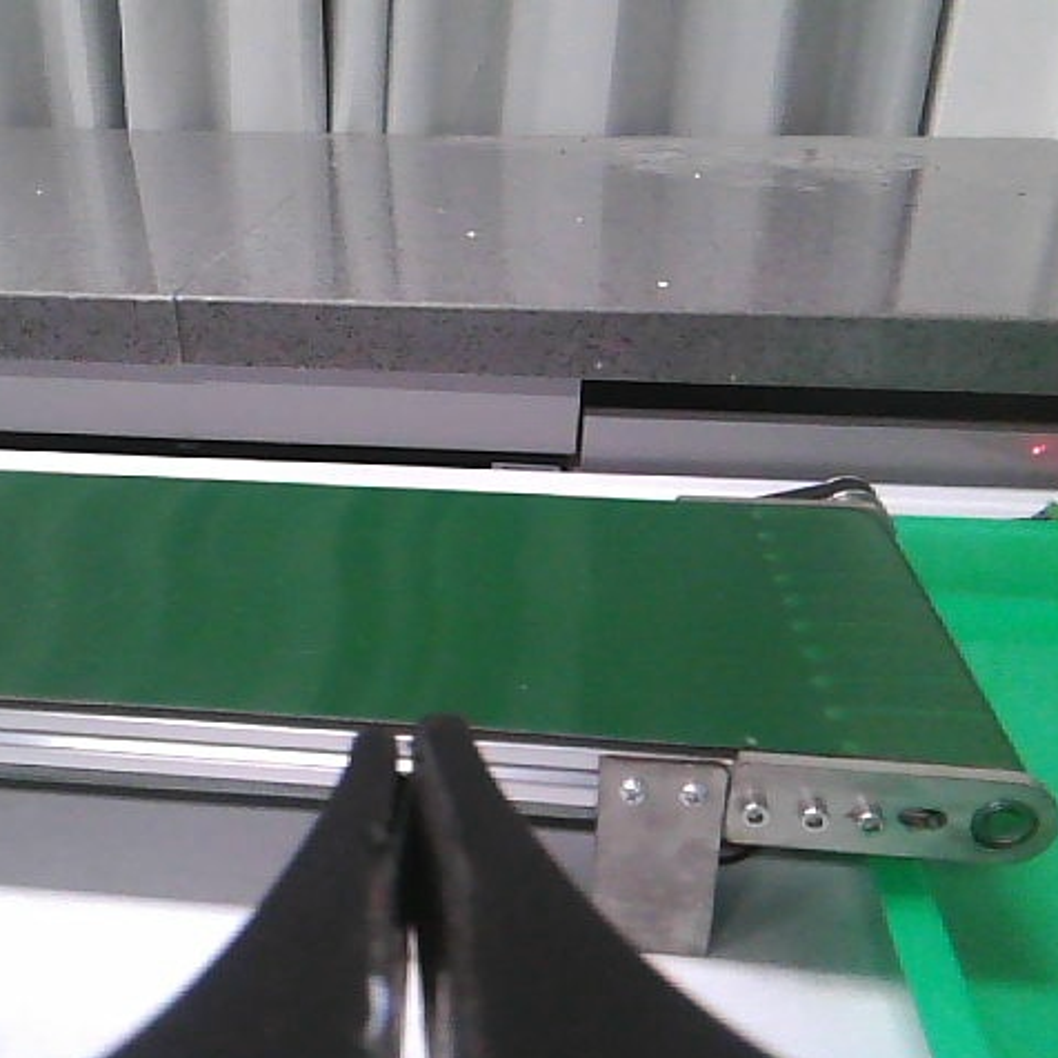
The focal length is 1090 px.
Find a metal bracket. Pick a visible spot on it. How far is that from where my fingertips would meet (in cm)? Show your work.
Where the fingertips would meet: pixel (427, 808), depth ~ 11.7 cm
Metal bracket: pixel (661, 805), depth ~ 29.8 cm
Ahead = object depth - fingertip depth = 29.8 - 11.7 = 18.1 cm
Right of the fingertips ~ 6.8 cm
Down from the fingertips ~ 4.9 cm
Total distance = sqrt(ahead**2 + right**2 + down**2) = sqrt(18.1**2 + 6.8**2 + 4.9**2) = 19.9 cm
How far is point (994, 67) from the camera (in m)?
1.062
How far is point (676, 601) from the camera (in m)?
0.364
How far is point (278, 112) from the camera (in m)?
1.158
